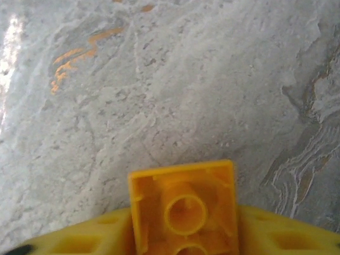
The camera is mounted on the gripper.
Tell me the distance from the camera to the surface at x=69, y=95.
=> 9.0 cm.
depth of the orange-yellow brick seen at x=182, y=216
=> 8.2 cm.
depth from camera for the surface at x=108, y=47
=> 9.0 cm.
